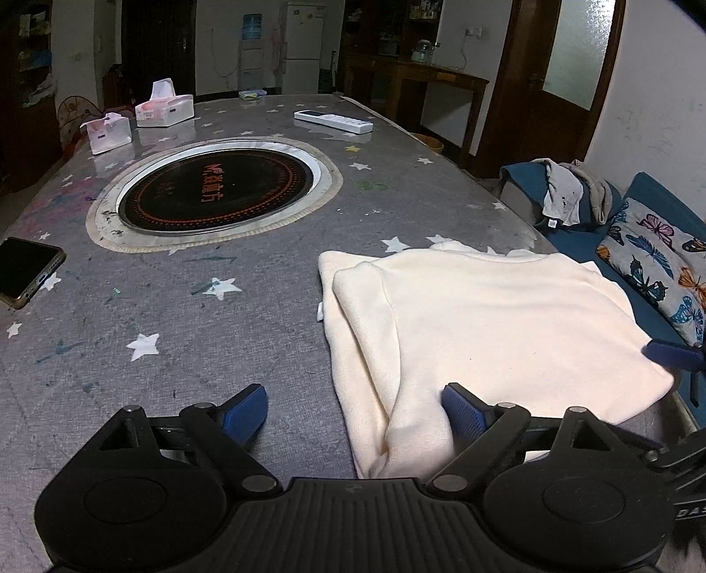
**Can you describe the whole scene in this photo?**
A black gripper with blue-padded fingers is over a grey table patterned with white stars, next to a piece of cream fabric. The table also holds a round black panel, a phone, tissue packs and a white device. Behind it are a wooden door, a desk, a fridge and blue seating with a butterfly-patterned cushion.

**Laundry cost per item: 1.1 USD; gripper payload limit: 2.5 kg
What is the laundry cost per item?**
1.1 USD

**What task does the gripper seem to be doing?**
Handling or folding cloth.

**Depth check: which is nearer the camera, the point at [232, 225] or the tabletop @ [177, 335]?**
Looks like the tabletop @ [177, 335].

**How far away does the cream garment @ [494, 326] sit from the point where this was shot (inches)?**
Roughly 7.5 in from the viewpoint.

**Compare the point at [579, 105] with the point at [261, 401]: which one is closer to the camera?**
It looks like the point at [261, 401] is nearer.

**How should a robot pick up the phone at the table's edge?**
Gently, by its sides, without pressing the screen.

